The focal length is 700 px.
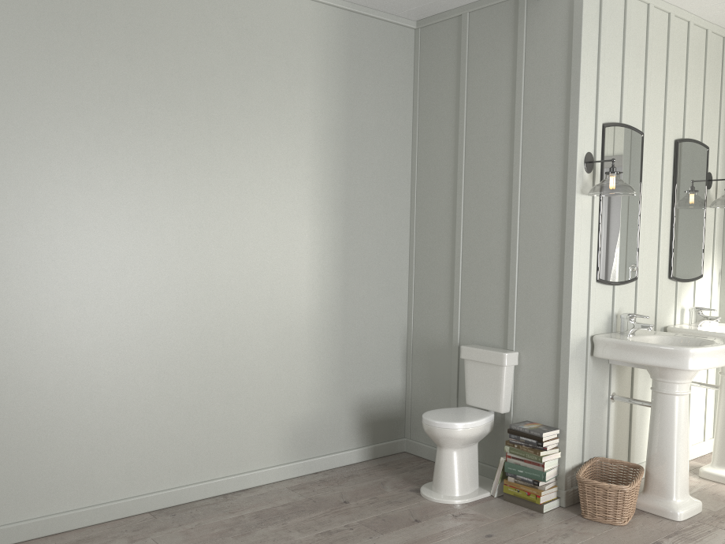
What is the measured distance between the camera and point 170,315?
345 cm

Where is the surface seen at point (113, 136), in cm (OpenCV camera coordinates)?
(-117, -64, 322)

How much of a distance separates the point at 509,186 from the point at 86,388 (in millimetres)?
2483

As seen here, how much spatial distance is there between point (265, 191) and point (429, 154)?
1181 mm

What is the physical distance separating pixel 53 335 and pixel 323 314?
157 cm

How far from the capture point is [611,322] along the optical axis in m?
3.97

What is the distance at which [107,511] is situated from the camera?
3.26 m

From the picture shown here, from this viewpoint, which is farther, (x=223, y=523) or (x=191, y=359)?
(x=191, y=359)

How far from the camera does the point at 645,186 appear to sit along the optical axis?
4.11m

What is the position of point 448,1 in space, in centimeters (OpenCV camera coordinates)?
(50, -157, 412)

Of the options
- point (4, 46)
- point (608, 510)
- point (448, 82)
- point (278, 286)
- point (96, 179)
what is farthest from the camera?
point (448, 82)

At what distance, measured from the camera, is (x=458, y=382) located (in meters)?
4.27

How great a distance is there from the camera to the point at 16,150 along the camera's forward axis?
294cm

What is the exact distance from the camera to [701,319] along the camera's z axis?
4423 millimetres

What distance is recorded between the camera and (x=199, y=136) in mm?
3521

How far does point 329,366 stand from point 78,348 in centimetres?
152

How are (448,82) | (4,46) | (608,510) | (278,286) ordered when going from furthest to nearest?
(448,82) > (278,286) > (608,510) > (4,46)

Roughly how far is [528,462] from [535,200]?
54.6 inches

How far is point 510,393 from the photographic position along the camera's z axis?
393cm

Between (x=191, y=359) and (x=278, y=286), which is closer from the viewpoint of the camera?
(x=191, y=359)

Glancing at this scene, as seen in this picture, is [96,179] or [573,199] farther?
[573,199]

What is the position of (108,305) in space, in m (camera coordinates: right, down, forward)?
(-1.21, 0.16, 3.24)

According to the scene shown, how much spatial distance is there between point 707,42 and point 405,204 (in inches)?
83.3
